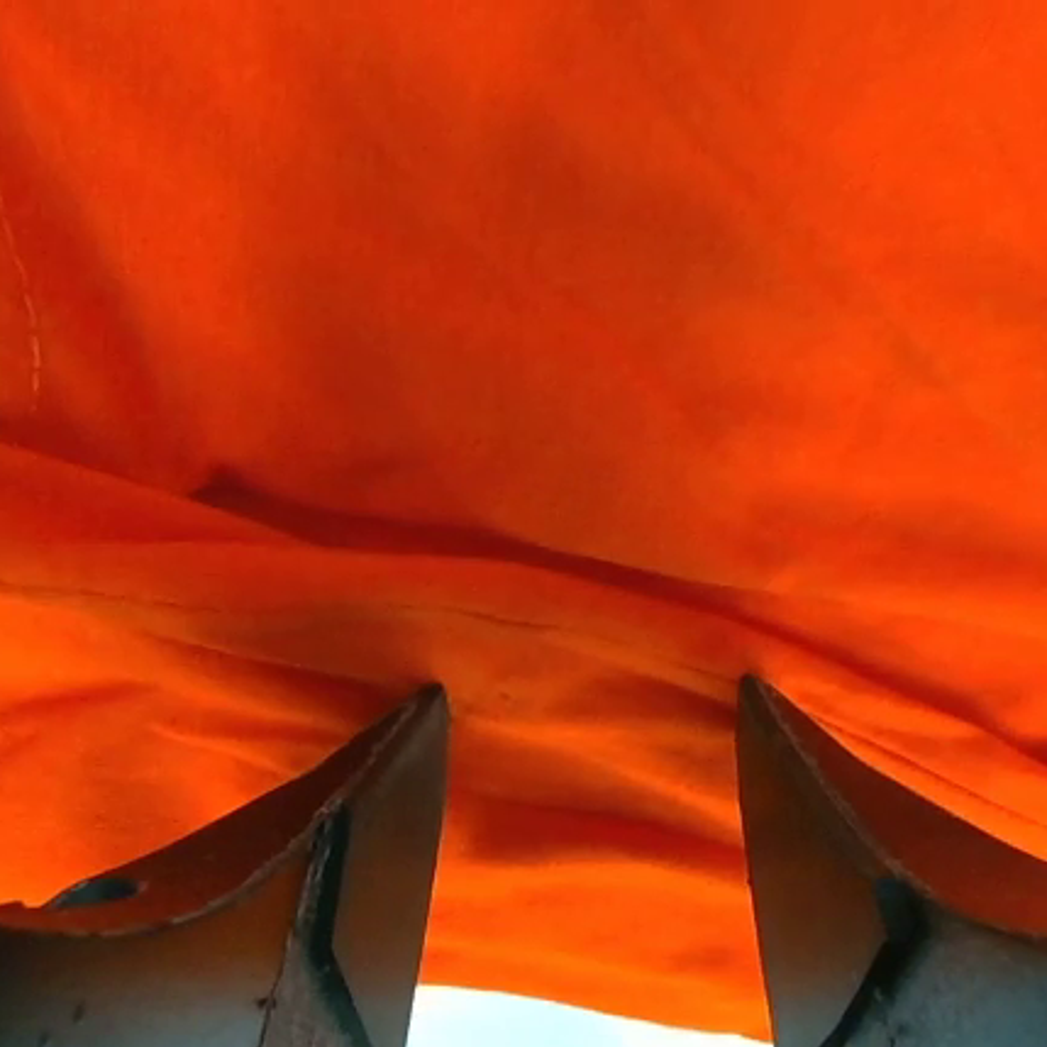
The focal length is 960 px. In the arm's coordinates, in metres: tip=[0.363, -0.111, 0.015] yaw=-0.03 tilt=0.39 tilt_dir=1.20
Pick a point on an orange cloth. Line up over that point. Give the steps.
Orange cloth: at (579, 364)
Spot straight below the gripper: (586, 709)
Offset right in the image ≈ 0.000 m
Offset up in the image ≈ 0.054 m
Image right, in the arm's axes = (cos(yaw), sin(yaw)) = (cos(-0.03), sin(-0.03)) = (1.000, -0.030)
Image up, in the arm's axes = (-sin(yaw), cos(yaw)) = (0.030, 1.000)
Move = offset right × image right + offset up × image up = 0.000 × (1.000, -0.030) + 0.054 × (0.030, 1.000) = (0.002, 0.054) m
Goal = tip + move = (0.363, -0.111) + (0.002, 0.054) = (0.365, -0.057) m
Length of the move = √(0.002² + 0.054²) = 0.054 m
Lined up before the move (within 0.02 m)? 0.054 ≥ 0.02, so no
